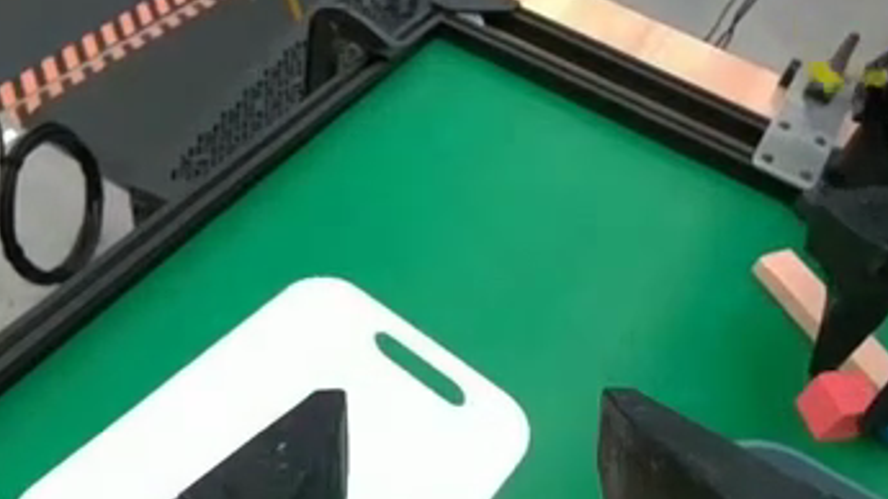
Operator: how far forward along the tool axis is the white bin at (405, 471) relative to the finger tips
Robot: 28.0 cm.
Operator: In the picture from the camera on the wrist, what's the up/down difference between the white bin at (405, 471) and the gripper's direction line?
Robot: 18.5 cm down.
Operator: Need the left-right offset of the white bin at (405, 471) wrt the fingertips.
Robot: 0.7 cm left.
